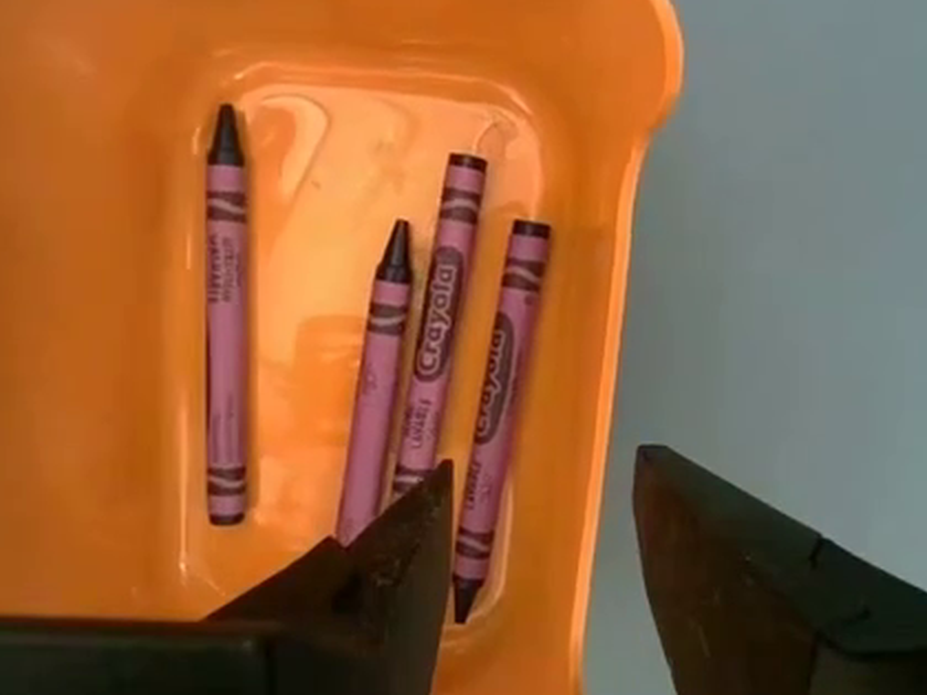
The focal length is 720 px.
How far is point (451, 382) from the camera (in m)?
0.160
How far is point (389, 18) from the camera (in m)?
0.133
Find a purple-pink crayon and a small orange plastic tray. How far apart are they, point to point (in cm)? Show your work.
Purple-pink crayon: pixel (226, 190), depth ≈ 15.1 cm
Small orange plastic tray: pixel (502, 60), depth ≈ 14.4 cm
Gap in the image plane ≈ 6.3 cm
Depth gap = 15.1 - 14.4 = 0.7 cm
Straight-line distance = sqrt(gap in the image plane^2 + depth gap^2) = sqrt(6.3^2 + 0.7^2) = 6.3 cm
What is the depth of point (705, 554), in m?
0.078
